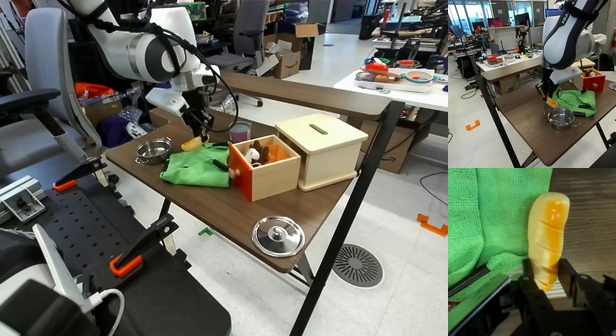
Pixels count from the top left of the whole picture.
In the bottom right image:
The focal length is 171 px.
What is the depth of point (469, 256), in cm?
16.7
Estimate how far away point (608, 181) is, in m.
0.147
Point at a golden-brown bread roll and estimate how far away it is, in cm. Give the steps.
Location: (548, 231)
Endpoints: (527, 238), (563, 244)
Size in the image = sqrt((563 - 527)^2 + (244 - 238)^2) = 36 px
Real size ≈ 3.1 cm
Distance = focal length * real size / size in the image = 171 * 3.1 / 36 = 14.7 cm
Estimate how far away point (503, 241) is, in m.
0.166
